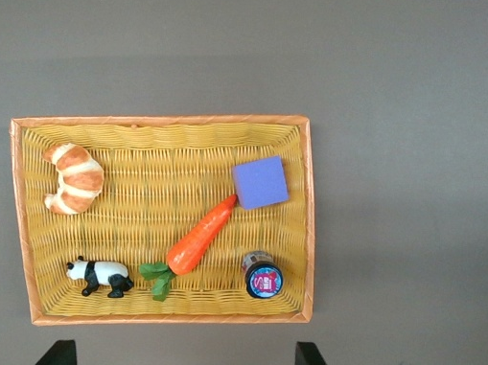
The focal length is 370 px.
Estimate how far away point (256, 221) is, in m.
0.552
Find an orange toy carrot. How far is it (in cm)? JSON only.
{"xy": [183, 257], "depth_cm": 52.2}
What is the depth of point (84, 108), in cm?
53.9
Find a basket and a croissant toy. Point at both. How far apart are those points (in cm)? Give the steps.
Basket: at (166, 166), depth: about 54.6 cm
Croissant toy: at (81, 173), depth: about 50.0 cm
Gap in the image plane: about 11.0 cm
Depth gap = 54.6 - 50.0 = 4.6 cm
Total distance = sqrt(gap in the image plane^2 + depth gap^2) = sqrt(11.0^2 + 4.6^2) = 11.9 cm
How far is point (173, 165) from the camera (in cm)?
54.6
